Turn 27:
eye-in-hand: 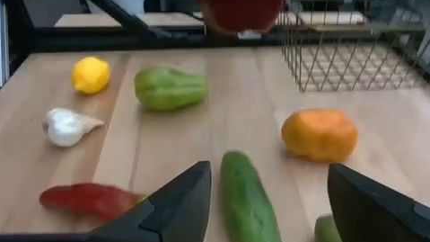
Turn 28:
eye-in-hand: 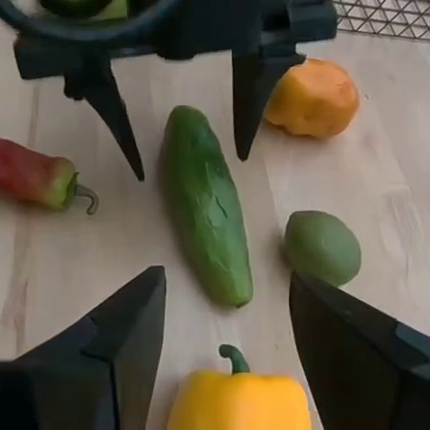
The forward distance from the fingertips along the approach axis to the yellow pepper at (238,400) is 46mm.
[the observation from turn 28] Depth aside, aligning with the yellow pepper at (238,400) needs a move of 9mm to the right and 90mm down.
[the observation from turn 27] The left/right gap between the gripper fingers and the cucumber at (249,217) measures 7mm to the left.
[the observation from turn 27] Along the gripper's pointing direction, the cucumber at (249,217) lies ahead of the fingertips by 123mm.
